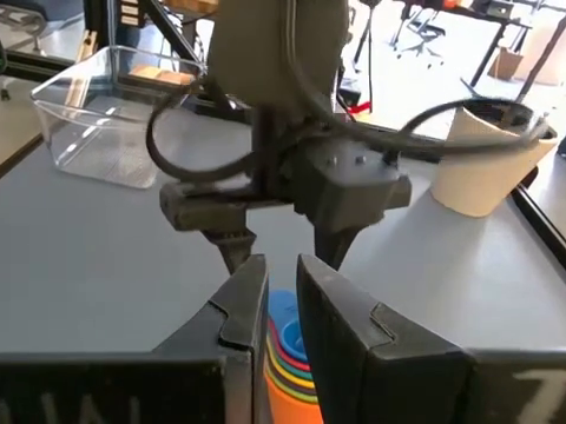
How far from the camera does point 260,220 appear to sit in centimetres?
46.9

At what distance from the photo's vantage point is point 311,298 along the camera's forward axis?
92 millimetres

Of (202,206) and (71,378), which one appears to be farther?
(202,206)

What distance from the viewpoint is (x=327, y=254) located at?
321mm

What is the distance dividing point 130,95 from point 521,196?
66.9 centimetres

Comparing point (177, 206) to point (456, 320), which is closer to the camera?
point (177, 206)

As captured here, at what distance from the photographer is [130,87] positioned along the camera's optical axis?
639 millimetres

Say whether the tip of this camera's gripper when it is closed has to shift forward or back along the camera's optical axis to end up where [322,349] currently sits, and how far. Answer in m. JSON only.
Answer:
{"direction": "back", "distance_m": 0.024}

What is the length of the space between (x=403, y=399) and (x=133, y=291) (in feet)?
1.096

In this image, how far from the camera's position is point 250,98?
18.0cm

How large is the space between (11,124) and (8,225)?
6.590 feet

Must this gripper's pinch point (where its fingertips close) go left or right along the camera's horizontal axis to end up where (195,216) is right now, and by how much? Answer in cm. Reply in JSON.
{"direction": "left", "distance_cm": 5.5}

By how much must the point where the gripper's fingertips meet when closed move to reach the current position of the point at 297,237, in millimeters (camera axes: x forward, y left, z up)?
(350, -14, -11)

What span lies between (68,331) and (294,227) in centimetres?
26.7

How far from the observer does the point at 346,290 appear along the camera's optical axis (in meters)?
0.084

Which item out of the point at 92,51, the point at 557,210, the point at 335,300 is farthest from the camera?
the point at 557,210

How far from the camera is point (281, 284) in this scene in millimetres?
393

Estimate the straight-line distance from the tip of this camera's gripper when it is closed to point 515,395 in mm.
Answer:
74

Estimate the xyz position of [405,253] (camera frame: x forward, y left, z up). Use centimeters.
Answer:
(48.0, -14.7, -5.1)

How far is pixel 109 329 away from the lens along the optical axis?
0.309m

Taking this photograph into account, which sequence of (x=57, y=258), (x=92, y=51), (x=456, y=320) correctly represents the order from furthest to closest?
(x=92, y=51) > (x=456, y=320) > (x=57, y=258)

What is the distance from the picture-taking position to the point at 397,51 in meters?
4.276

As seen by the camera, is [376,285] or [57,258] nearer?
[57,258]

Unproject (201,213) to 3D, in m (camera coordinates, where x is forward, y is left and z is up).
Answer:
(0.230, 0.049, -0.001)

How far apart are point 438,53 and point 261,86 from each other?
4.938 meters

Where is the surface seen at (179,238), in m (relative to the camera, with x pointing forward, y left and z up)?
(0.414, 0.113, -0.029)

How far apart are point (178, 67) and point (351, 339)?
2.162ft
